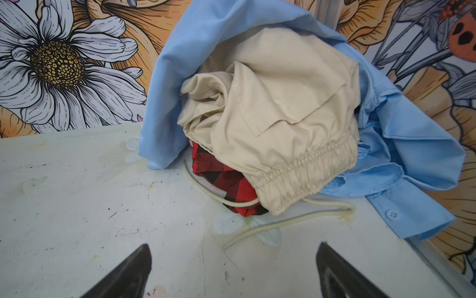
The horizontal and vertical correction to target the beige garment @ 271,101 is 44 mm right and 54 mm up.
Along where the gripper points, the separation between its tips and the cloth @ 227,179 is 131 mm.
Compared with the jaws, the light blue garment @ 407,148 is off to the right.
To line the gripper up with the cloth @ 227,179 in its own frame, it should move 7 mm left and 44 mm down.
